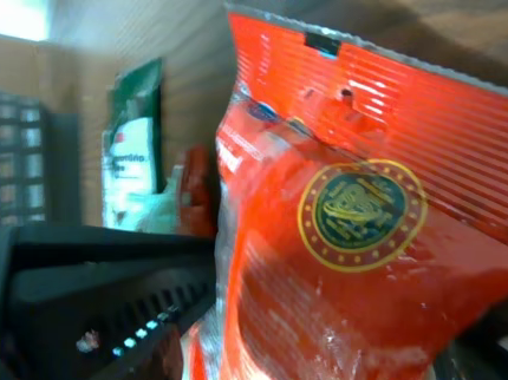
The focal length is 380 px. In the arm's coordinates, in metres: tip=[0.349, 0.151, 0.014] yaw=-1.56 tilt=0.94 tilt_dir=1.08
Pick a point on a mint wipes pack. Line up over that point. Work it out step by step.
Mint wipes pack: pixel (131, 146)
Spot straight below the gripper: (299, 351)
Gap right in the image ~ -0.197 m
Gap up in the image ~ 0.072 m
Image right, in the arm's axes = (cos(yaw), sin(yaw)) = (cos(-1.56), sin(-1.56)) = (0.011, -1.000)
Image up, in the arm's axes = (-sin(yaw), cos(yaw)) = (1.000, 0.011)
Move = gap right * image right + gap up * image up = -0.197 * (0.011, -1.000) + 0.072 * (1.000, 0.011) = (0.070, 0.198) m
Target = tip + move = (0.349, 0.151) + (0.070, 0.198) = (0.419, 0.349) m
Distance to move = sqrt(0.070**2 + 0.198**2) = 0.210 m
Already lined up (within 0.02 m)? 0.210 >= 0.02, so no
